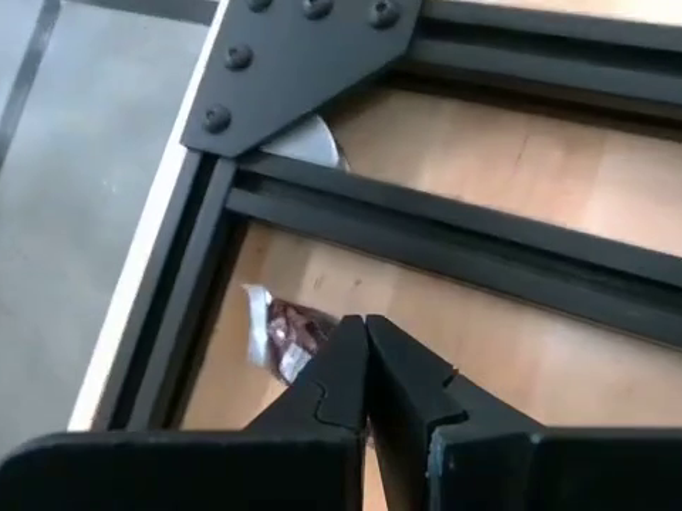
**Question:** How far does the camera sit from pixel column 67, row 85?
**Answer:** 132.6 cm

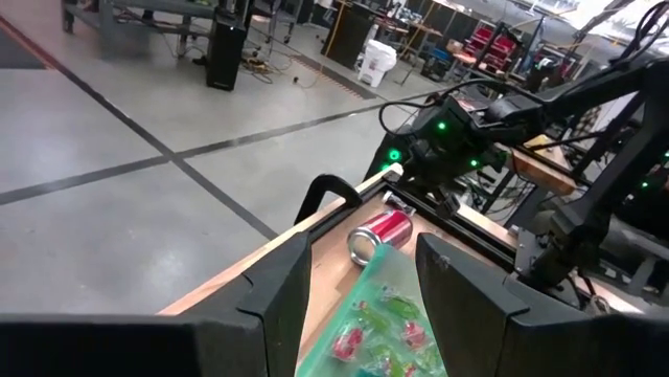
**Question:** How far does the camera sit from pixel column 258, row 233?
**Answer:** 177.5 cm

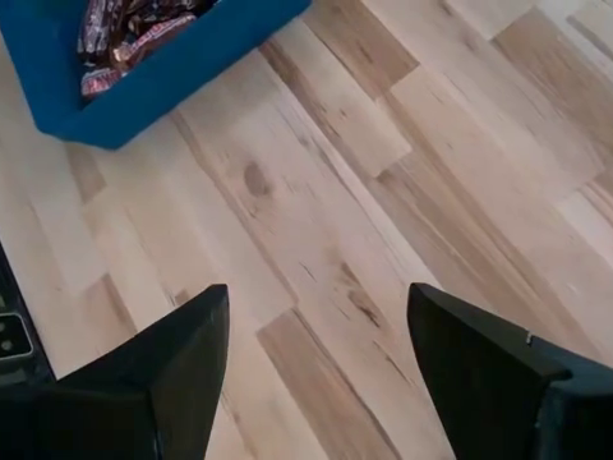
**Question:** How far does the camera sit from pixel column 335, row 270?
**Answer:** 30.7 cm

